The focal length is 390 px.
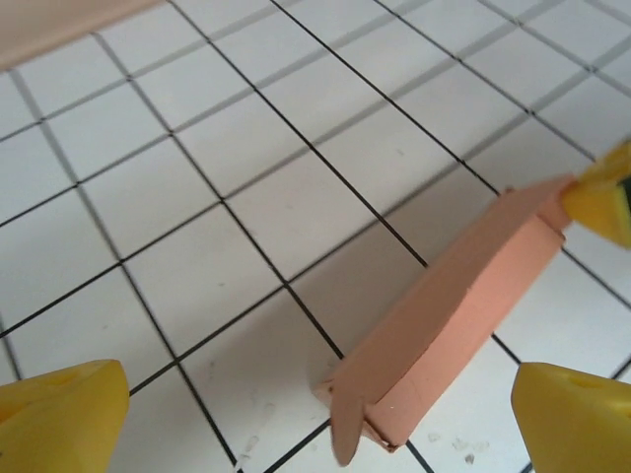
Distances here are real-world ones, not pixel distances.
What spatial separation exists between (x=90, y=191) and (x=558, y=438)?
0.390 metres

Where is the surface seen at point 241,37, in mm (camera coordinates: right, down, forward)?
(-84, -234, 451)

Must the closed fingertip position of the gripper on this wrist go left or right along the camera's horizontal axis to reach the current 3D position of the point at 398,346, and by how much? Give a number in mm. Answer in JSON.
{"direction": "right", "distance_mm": 37}

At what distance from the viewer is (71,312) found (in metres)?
0.307

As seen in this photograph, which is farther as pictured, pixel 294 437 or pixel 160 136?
pixel 160 136

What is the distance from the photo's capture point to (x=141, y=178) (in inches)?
14.33

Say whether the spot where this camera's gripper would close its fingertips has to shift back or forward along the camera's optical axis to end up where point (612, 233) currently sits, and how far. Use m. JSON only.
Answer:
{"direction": "forward", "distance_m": 0.084}

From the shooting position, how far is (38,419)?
0.218 feet

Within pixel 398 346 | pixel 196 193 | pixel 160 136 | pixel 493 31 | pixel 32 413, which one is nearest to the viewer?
pixel 32 413

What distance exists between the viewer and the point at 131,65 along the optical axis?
43.4 centimetres

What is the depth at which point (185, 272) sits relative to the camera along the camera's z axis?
1.051ft

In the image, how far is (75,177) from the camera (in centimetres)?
36.6

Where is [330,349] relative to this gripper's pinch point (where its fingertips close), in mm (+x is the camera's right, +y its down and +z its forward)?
(11, 48, 196)

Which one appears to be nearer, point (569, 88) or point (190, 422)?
point (190, 422)

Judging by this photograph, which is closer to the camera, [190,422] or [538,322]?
[190,422]

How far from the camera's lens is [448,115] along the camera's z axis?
389 mm

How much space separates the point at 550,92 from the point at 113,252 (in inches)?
17.83

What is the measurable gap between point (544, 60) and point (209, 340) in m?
0.447

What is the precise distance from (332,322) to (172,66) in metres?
0.336

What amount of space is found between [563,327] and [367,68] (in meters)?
0.313

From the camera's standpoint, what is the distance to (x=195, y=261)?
0.324 m

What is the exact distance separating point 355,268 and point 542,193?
15.3cm

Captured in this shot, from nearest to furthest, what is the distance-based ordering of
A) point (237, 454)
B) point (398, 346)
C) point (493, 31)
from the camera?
point (398, 346) → point (237, 454) → point (493, 31)

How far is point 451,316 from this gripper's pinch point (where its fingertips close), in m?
0.089

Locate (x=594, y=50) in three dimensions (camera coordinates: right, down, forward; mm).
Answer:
(310, -208, 427)

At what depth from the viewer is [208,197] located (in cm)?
35.2

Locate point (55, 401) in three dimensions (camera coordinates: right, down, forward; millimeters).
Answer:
(-48, 30, 71)
